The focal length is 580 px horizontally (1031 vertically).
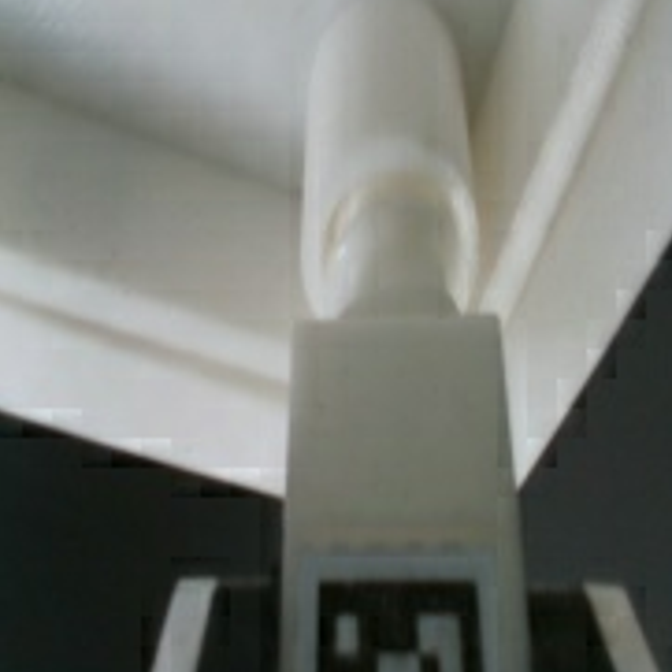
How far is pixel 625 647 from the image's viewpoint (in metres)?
0.07

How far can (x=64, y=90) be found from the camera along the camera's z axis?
4.92 inches

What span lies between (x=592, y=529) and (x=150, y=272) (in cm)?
15.6

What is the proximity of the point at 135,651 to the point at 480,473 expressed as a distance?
0.20 m

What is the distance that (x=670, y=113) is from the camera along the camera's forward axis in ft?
0.31

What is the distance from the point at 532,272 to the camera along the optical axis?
110mm

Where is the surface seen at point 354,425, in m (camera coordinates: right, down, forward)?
(0.002, 0.006, 0.074)

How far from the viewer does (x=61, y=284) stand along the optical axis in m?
0.11

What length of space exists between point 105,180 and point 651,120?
10.2 centimetres

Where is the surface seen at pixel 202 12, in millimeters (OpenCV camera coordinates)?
(-26, -36, 117)

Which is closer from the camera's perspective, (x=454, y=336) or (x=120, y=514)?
(x=454, y=336)

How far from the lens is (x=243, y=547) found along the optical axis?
0.678ft

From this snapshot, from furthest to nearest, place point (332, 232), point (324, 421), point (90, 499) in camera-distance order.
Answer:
1. point (90, 499)
2. point (332, 232)
3. point (324, 421)

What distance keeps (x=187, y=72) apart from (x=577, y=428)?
0.13 m

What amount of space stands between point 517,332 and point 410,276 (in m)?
0.04

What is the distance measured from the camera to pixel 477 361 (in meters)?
0.07

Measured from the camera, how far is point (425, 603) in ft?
0.23

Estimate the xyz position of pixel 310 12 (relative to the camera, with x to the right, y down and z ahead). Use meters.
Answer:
(-0.005, -0.036, 0.116)

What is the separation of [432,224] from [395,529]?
28mm

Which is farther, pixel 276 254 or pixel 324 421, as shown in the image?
pixel 276 254

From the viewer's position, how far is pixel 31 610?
227 mm

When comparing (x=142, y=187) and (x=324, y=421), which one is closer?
(x=324, y=421)

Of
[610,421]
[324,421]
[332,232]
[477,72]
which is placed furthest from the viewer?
[610,421]
